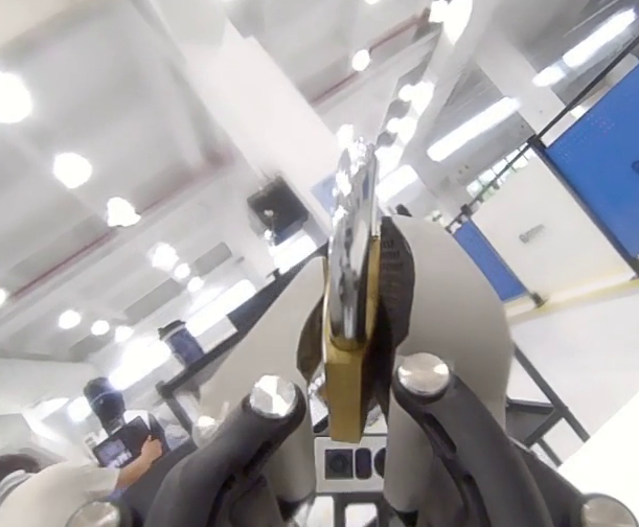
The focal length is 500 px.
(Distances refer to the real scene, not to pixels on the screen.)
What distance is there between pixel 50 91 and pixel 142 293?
317.2 cm

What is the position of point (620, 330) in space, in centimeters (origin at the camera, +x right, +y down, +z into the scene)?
(164.9, 36.9, 257.7)

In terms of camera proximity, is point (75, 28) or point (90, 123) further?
point (90, 123)

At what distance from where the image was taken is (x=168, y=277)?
5.99 m

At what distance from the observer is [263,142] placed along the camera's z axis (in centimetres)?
282.4

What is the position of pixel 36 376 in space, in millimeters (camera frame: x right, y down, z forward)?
(-2994, 1204, 5554)

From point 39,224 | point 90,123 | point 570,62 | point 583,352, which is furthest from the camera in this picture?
point 570,62

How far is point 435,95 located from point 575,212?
2686 millimetres

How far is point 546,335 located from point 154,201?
360.7 cm

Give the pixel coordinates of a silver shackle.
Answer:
(356, 195)

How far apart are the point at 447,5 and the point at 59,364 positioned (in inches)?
221.53

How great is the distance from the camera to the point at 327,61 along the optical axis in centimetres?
439.8

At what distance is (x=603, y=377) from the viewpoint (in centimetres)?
229.7

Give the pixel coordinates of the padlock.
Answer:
[342, 364]

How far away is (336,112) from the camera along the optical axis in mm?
5061

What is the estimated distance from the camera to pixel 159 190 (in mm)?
4744

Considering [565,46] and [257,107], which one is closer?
[257,107]

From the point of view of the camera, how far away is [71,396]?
5.84 metres

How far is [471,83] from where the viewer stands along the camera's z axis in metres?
5.58
